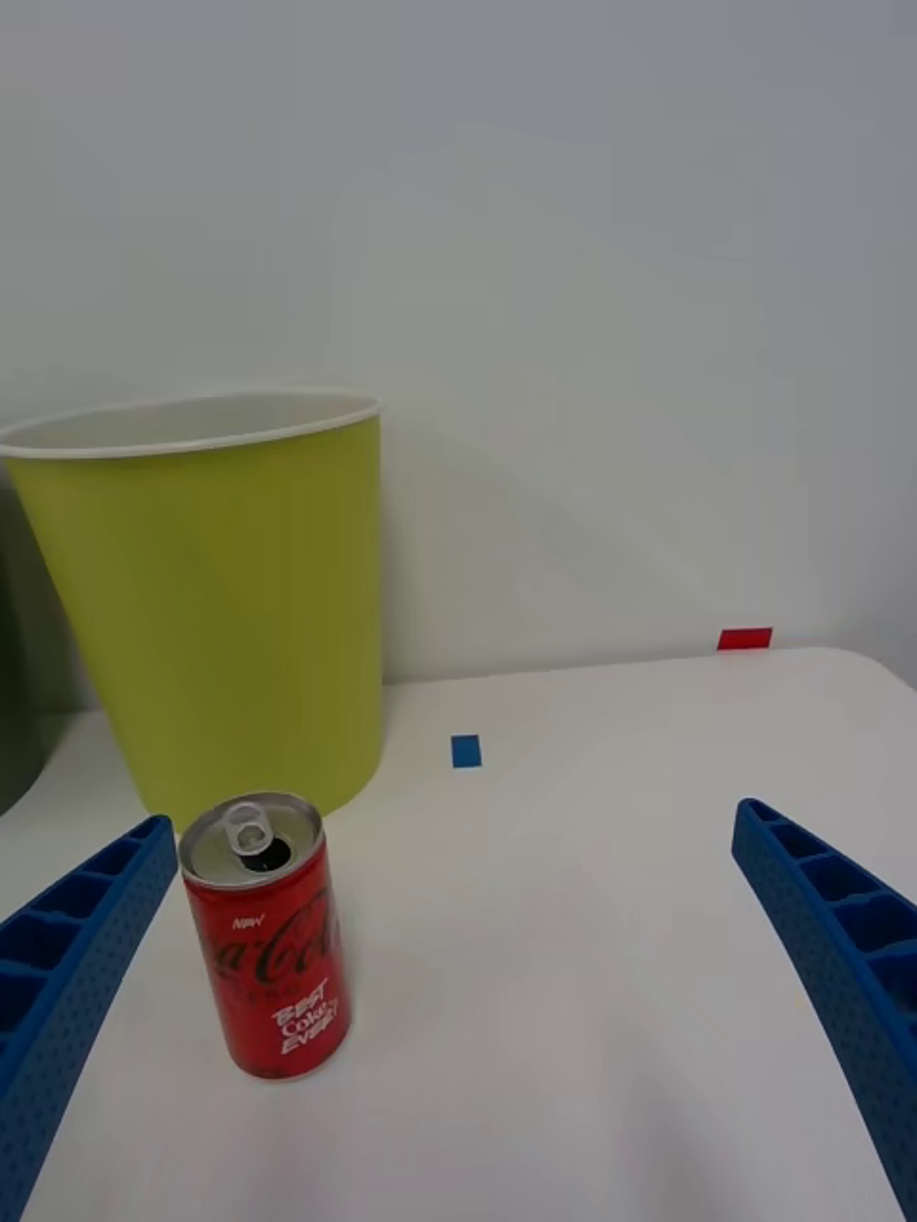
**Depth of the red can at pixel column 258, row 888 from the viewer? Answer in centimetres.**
25.3 cm.

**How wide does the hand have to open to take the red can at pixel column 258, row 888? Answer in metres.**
0.049 m.

